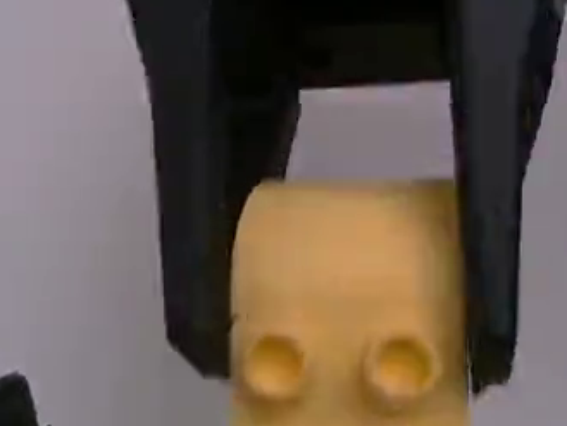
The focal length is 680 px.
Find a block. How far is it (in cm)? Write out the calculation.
Pixel: (354, 349)
Opposite edges: (231, 378), (466, 375)
Span in pixels = sqrt((466 - 231)^2 + (378 - 375)^2) = 235 px
True span ≈ 2.8 cm
Depth = focal length * true span / span in pixels = 680 * 2.8 / 235 = 8.1 cm
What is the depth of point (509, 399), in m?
0.299
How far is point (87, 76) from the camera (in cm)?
37.7
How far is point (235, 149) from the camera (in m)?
0.094
